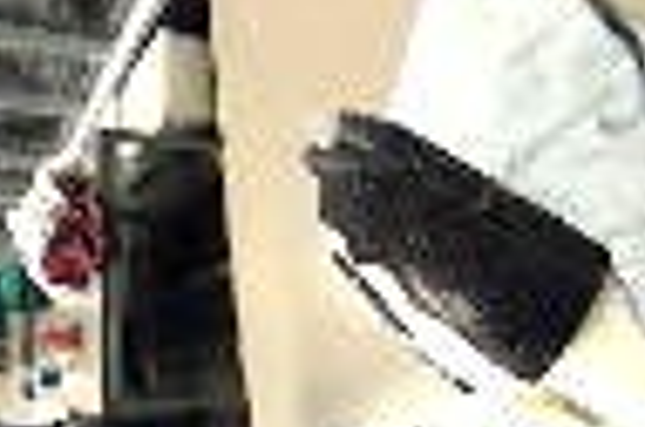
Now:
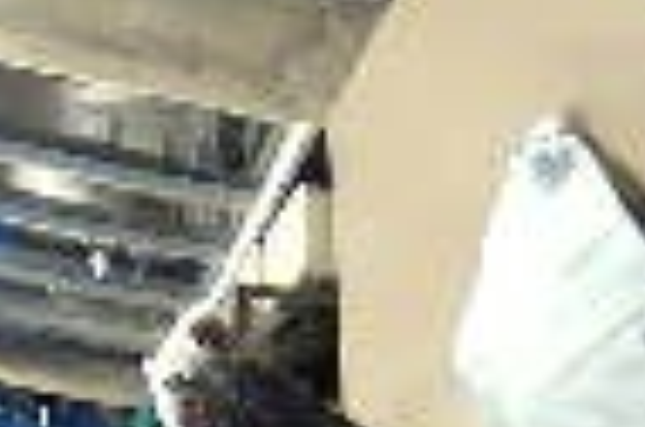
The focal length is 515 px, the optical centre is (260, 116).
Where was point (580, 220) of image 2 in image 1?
[524, 8]
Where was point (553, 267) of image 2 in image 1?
[496, 56]
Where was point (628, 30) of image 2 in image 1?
out of view
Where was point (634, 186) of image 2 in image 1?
out of view
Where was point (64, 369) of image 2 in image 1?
out of view
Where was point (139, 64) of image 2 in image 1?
out of view
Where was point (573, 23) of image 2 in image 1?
out of view
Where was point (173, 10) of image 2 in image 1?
out of view
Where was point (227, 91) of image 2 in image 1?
out of view
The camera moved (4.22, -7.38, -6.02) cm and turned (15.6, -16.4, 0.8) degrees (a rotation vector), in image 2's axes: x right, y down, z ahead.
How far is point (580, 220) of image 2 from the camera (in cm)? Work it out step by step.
Match in image 1: (524, 8)
Lens distortion: too large to triangulate
Depth ≈ 34.4 cm
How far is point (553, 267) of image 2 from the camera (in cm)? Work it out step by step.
Match in image 1: (496, 56)
Lens distortion: too large to triangulate
Depth ≈ 35.2 cm
